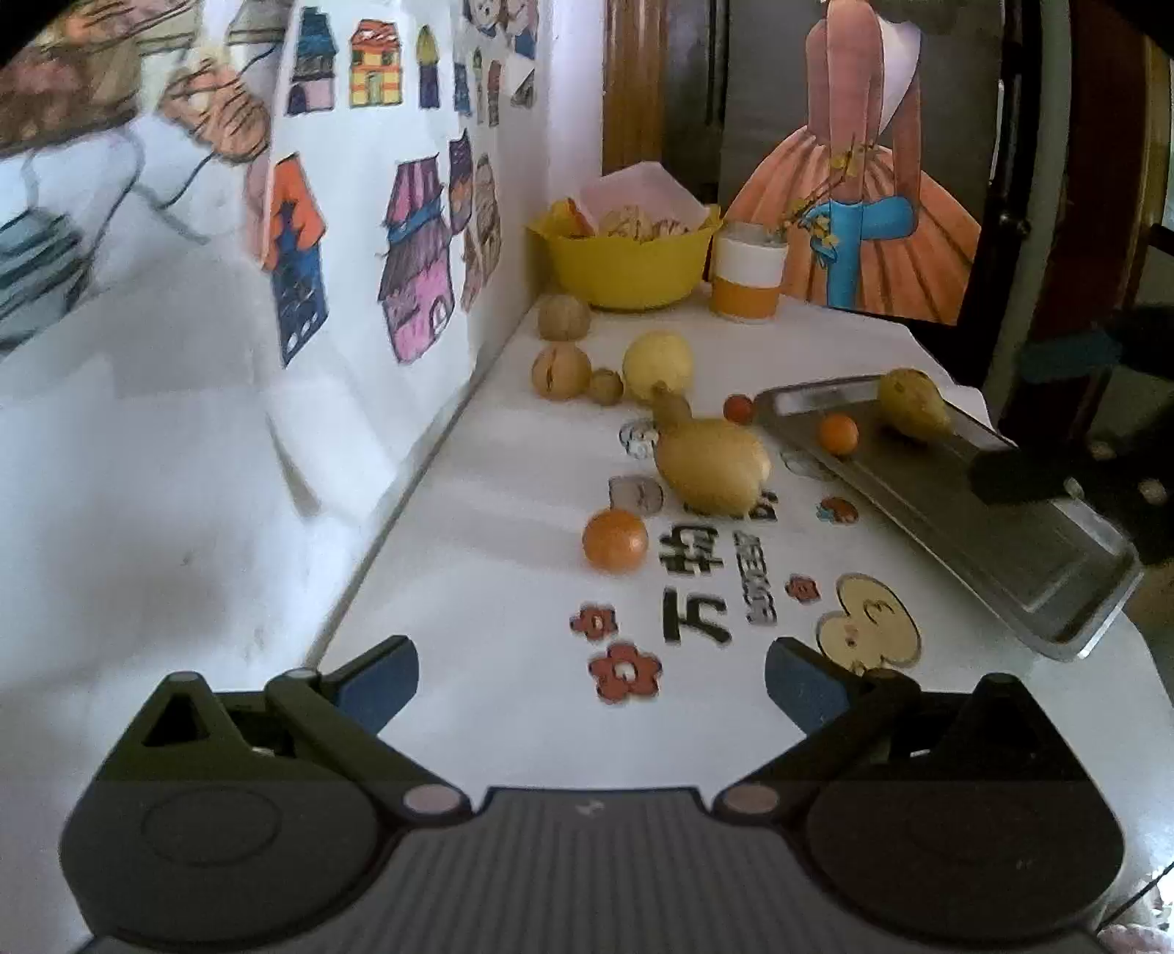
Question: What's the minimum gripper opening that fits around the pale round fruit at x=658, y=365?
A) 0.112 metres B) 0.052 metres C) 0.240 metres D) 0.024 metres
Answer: B) 0.052 metres

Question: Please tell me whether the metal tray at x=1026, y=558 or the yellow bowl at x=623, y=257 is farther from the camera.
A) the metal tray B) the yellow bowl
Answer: B) the yellow bowl

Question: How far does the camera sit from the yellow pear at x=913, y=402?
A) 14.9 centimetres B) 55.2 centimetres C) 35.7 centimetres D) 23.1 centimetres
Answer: C) 35.7 centimetres

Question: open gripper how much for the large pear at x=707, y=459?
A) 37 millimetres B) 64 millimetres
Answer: B) 64 millimetres

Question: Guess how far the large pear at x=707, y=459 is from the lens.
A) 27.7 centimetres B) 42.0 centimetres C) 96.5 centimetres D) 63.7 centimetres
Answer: A) 27.7 centimetres

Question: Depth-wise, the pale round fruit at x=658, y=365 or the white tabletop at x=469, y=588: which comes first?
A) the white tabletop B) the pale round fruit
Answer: A) the white tabletop

